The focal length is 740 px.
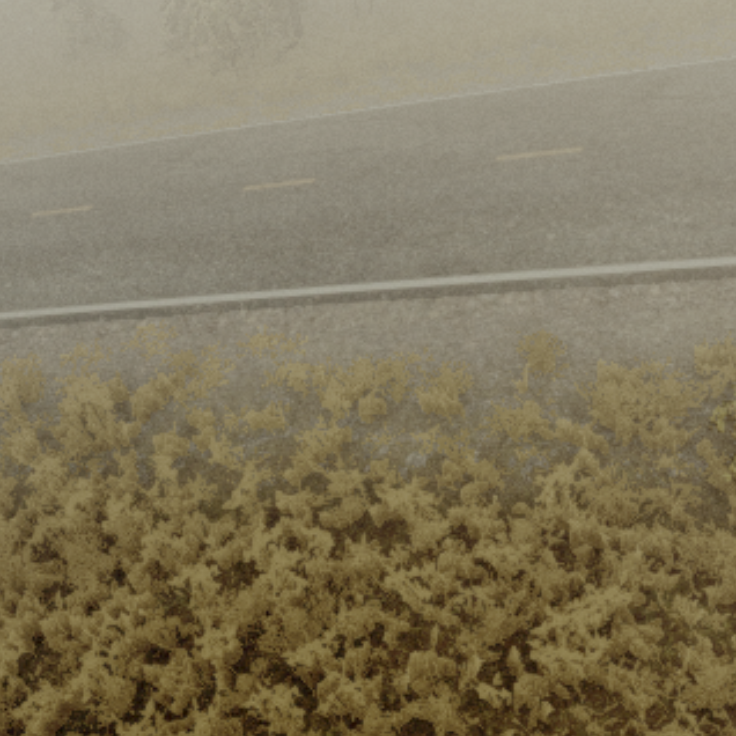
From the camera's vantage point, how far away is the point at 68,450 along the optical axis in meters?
10.2

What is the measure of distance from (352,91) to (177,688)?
15.4 meters

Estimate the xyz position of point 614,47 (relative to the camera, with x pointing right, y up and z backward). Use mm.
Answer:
(5637, 7424, -17564)

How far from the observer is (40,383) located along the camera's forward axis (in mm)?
11461

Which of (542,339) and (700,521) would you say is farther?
(542,339)

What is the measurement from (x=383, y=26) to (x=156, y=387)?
15550 millimetres

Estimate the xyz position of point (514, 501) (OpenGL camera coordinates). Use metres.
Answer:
(1.61, -1.49, -8.44)

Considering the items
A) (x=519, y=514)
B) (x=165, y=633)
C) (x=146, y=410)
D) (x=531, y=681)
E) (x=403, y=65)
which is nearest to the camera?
(x=531, y=681)

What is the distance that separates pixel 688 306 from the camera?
403 inches

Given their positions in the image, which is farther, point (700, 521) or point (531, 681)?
point (700, 521)

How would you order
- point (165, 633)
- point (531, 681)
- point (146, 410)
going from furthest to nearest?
point (146, 410) → point (165, 633) → point (531, 681)

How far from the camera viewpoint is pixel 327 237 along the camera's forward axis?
42.2ft

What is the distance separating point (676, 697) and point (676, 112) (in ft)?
36.0

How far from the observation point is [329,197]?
1388 centimetres

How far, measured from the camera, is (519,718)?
6.70m

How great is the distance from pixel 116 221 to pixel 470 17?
38.1 ft

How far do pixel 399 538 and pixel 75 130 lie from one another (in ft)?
56.7

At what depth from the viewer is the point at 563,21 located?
769 inches

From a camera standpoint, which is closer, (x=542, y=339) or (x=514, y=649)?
(x=514, y=649)

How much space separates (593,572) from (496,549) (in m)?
1.09

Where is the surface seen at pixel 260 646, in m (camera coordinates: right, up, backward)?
(-1.02, -2.60, -6.86)

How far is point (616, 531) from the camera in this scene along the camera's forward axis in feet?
24.7

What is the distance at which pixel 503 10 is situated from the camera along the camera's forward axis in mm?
20738
